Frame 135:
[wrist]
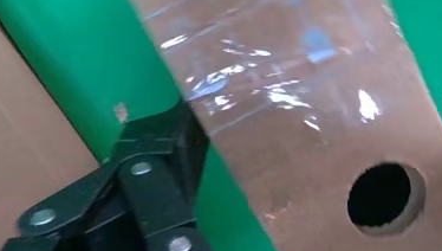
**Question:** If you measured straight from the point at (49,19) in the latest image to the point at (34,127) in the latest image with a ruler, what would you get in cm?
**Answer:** 7.4 cm

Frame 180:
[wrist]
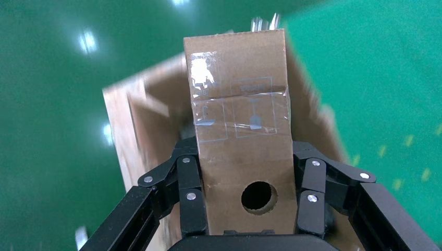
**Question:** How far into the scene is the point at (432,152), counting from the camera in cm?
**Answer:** 48.7 cm

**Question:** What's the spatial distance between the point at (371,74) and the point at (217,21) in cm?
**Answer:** 40.0 cm

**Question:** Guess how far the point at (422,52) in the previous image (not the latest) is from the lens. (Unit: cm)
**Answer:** 36.1 cm

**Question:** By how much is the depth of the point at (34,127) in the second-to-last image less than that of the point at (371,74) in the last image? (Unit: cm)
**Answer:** 19.1 cm

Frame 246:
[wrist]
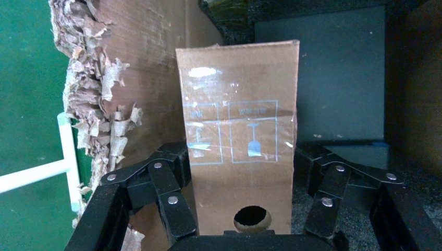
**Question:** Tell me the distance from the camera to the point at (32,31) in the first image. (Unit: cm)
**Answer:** 35.7 cm

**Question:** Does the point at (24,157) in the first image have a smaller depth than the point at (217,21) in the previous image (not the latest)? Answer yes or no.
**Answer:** yes

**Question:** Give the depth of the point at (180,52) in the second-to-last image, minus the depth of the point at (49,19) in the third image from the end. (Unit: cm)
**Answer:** 25.1 cm

